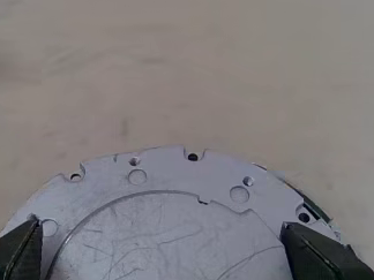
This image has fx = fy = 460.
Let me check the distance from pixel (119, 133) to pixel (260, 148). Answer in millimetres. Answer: I'd say 51 millimetres.
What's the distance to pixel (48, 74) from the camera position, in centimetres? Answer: The camera is 19.1 centimetres from pixel (48, 74).
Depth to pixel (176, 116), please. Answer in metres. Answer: Depth: 0.177 metres.
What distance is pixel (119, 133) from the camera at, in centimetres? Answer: 17.2 centimetres or so.
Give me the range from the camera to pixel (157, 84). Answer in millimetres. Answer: It's roughly 188 millimetres from the lens.
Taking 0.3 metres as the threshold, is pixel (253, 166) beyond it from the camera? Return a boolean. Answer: False
